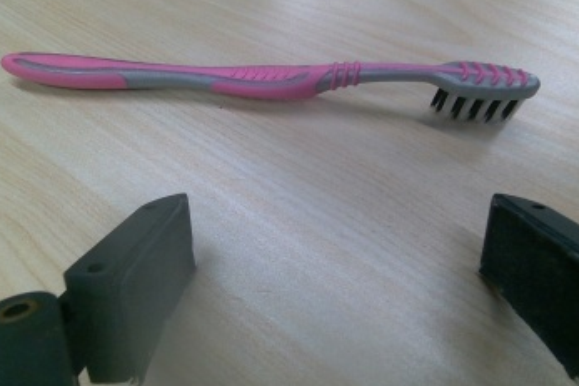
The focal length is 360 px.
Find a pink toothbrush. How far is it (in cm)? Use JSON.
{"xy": [269, 77], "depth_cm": 12.4}
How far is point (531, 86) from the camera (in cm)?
11.2
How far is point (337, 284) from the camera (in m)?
0.10
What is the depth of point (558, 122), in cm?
12.6
